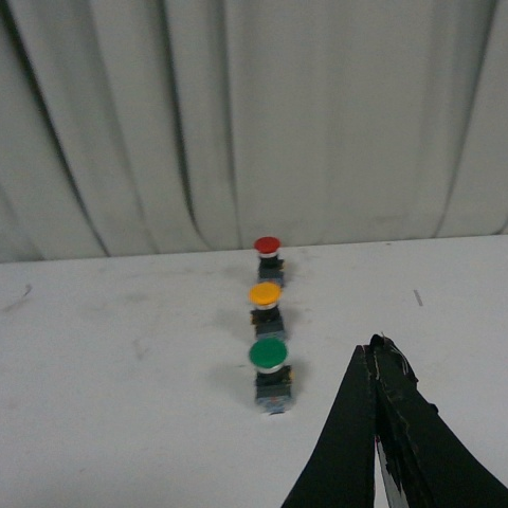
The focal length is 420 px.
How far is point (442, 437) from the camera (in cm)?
6.9
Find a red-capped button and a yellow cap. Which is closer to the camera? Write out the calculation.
Red-capped button: pixel (269, 243), depth: about 58.7 cm
Yellow cap: pixel (265, 293), depth: about 49.2 cm
Comparison: 49.2 < 58.7
Closer: yellow cap
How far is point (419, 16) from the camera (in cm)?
51.4
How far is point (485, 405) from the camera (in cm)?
44.0
